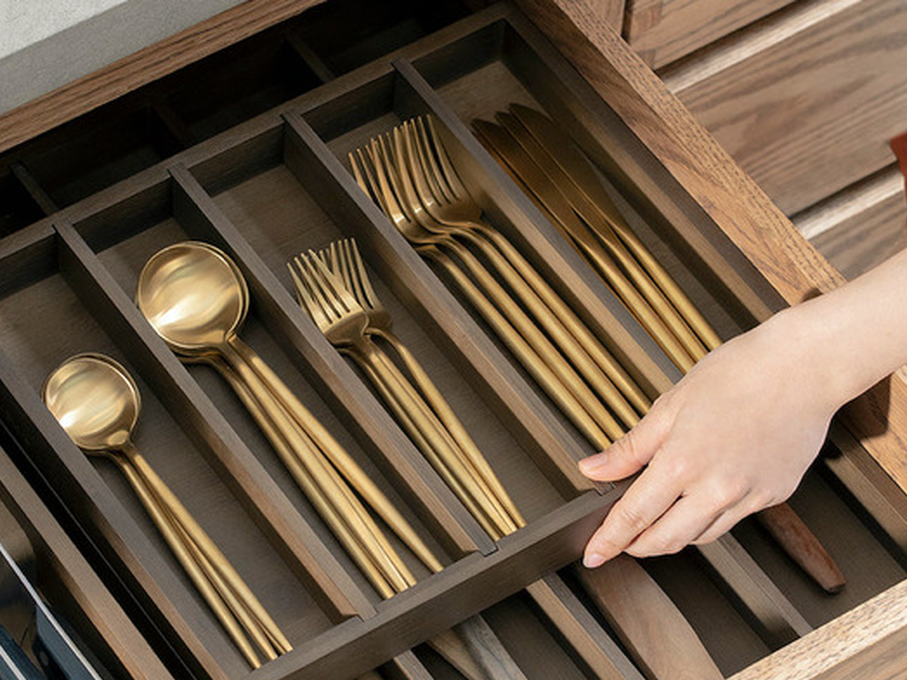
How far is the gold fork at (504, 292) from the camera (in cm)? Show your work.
Opposite edges: (380, 135), (618, 437)
Real size across the line of sight ≈ 18.7 cm
Apparent size = √((618 − 380)² + (437 − 135)²) = 385 px
Focal length ≈ 3120 px
Distance from the camera = focal length × real size / apparent size = 3120 × 18.7 / 385 = 151.5 cm
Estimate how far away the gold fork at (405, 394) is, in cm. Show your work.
Opposite edges: (319, 249), (496, 540)
Real size across the line of sight ≈ 16.3 cm
Apparent size = √((496 − 319)² + (540 − 249)²) = 341 px
Distance from the camera = focal length × real size / apparent size = 3120 × 16.3 / 341 = 149.1 cm
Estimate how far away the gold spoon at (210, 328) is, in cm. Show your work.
Opposite edges: (151, 255), (413, 583)
Real size across the line of sight ≈ 20.1 cm
Apparent size = √((413 − 151)² + (583 − 255)²) = 420 px
Distance from the camera = focal length × real size / apparent size = 3120 × 20.1 / 420 = 149.3 cm
